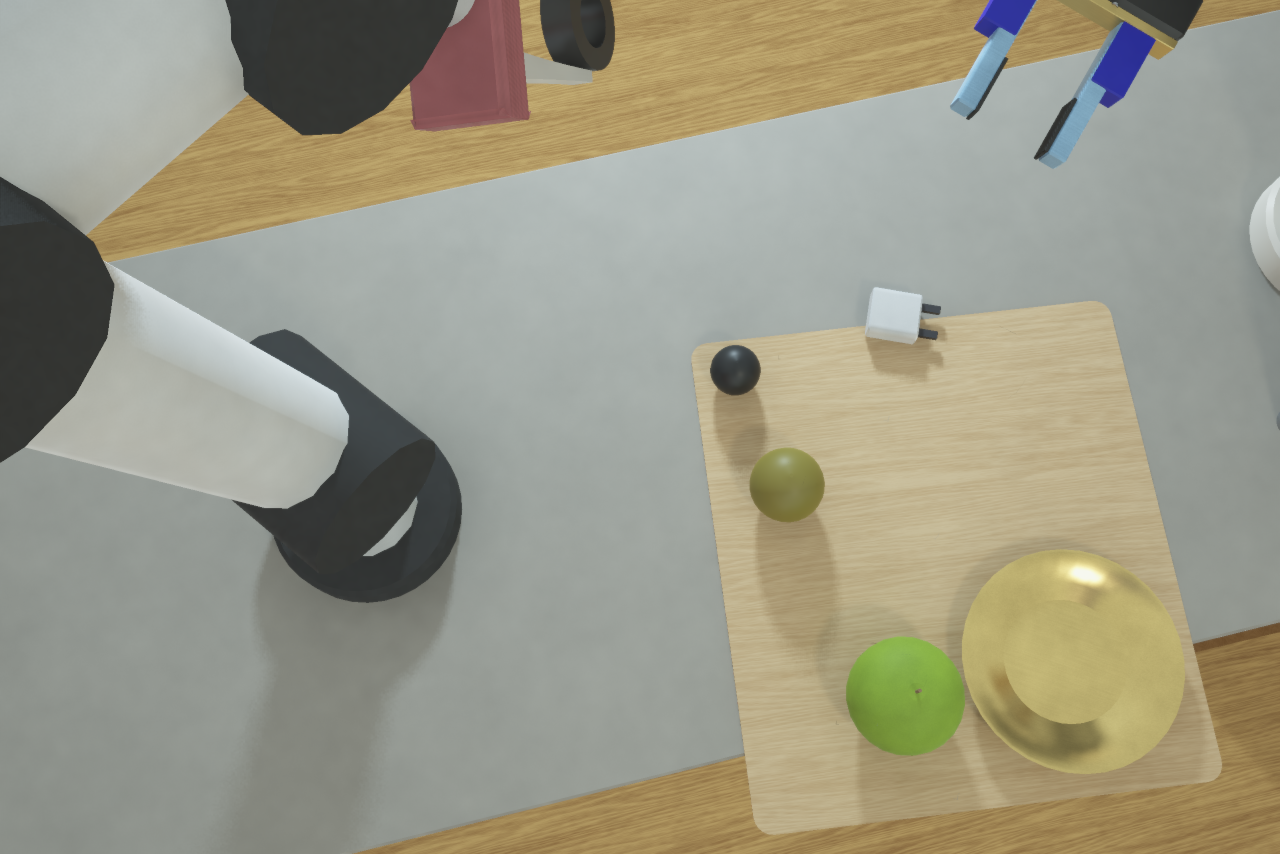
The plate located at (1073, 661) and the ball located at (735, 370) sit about 33.3 centimeters from each other.
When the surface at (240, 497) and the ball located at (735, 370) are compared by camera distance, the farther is the ball located at (735, 370).
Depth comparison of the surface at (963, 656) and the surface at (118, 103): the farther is the surface at (963, 656).
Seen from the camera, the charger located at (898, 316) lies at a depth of 94.7 centimeters.
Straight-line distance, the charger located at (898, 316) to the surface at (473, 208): 36.4 centimeters.
